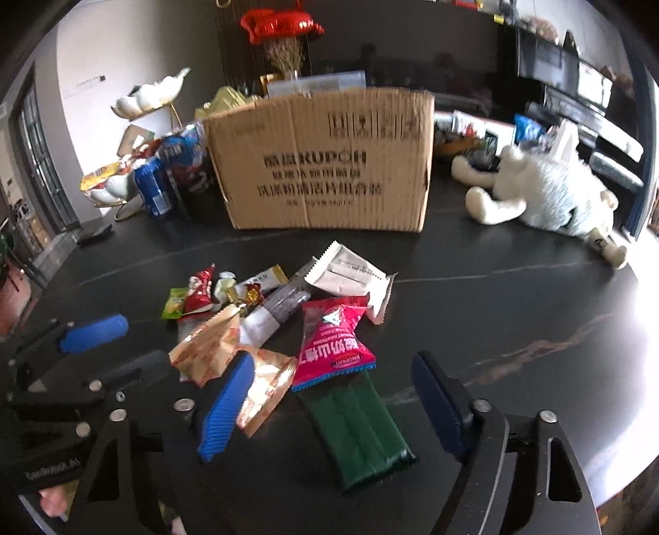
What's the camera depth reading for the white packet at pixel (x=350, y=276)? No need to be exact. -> It's roughly 20 centimetres from the lens.
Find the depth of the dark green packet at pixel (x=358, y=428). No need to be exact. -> Roughly 14 centimetres from the viewpoint.
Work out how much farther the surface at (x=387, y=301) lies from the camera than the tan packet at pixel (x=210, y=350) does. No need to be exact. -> About 5 centimetres further away.
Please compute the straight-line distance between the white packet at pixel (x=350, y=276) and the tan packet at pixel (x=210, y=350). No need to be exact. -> About 12 centimetres apart.
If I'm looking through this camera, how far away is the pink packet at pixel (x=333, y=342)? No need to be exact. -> The depth is 16 centimetres.
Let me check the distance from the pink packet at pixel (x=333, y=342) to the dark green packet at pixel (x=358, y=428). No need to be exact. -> I'd say 6 centimetres.
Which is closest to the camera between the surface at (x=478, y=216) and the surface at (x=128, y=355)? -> the surface at (x=128, y=355)
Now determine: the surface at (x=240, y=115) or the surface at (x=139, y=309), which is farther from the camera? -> The surface at (x=139, y=309) is further.
